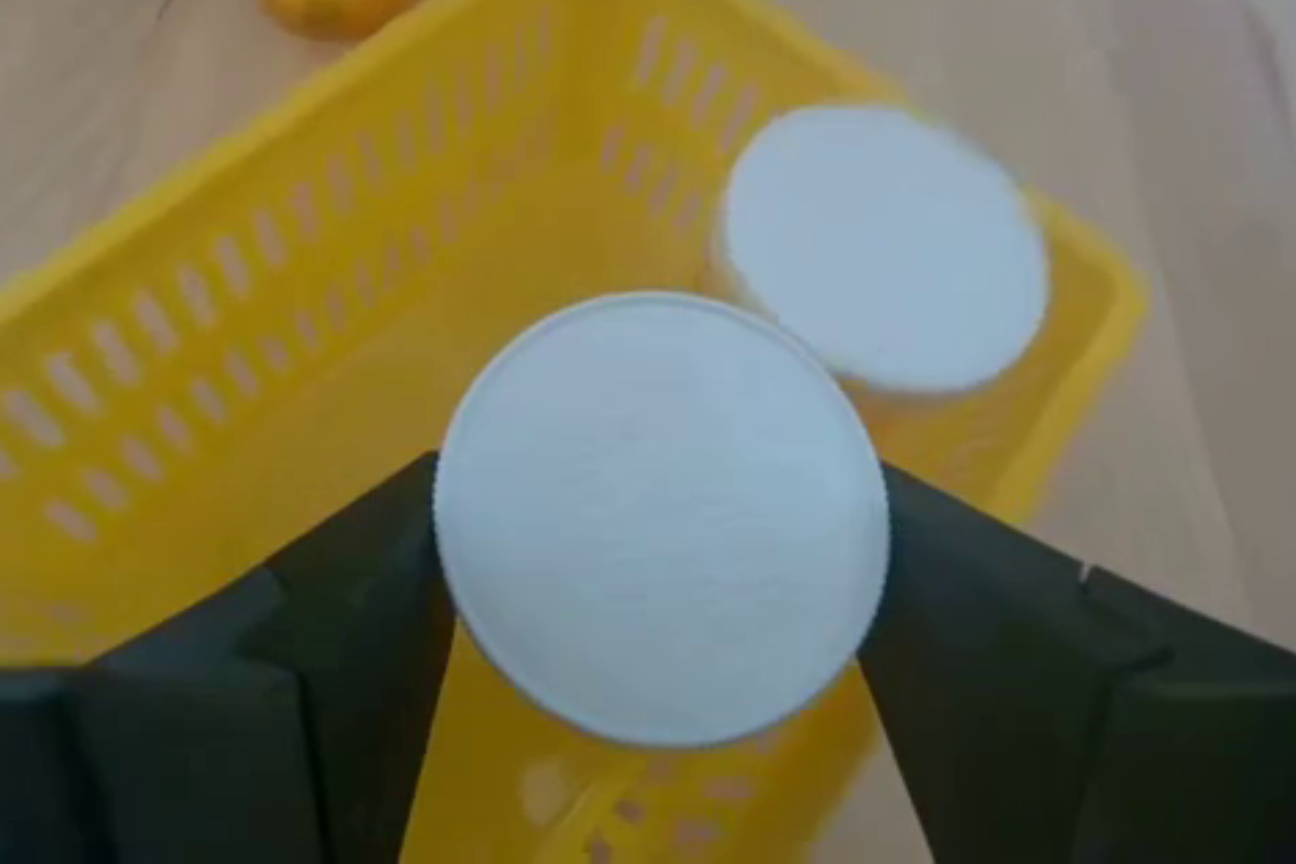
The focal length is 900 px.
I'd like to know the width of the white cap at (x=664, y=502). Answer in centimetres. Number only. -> 5
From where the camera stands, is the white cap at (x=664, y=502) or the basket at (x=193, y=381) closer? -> white cap
